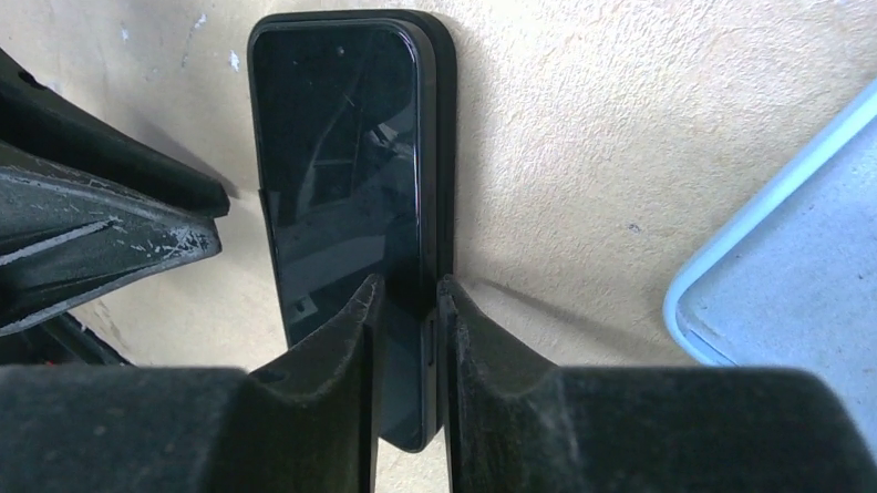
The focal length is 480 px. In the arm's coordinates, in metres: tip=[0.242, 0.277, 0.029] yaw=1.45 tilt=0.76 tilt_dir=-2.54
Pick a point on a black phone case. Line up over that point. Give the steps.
Black phone case: pixel (437, 188)
Where the gripper would land: (411, 284)
Error right in the picture ≈ 0.005 m
Error up in the picture ≈ 0.030 m
Picture right, in the arm's axes = (cos(yaw), sin(yaw)) = (cos(1.45), sin(1.45)) = (0.121, 0.993)
Picture up, in the arm's axes = (-sin(yaw), cos(yaw)) = (-0.993, 0.121)
Move = error right * picture right + error up * picture up = 0.005 * (0.121, 0.993) + 0.030 * (-0.993, 0.121) = (-0.029, 0.009) m
Goal = tip + move = (0.242, 0.277) + (-0.029, 0.009) = (0.213, 0.286) m
Distance to move = sqrt((-0.029)^2 + 0.009^2) = 0.030 m
Already lined up (within 0.02 m)? 0.030 >= 0.02, so no
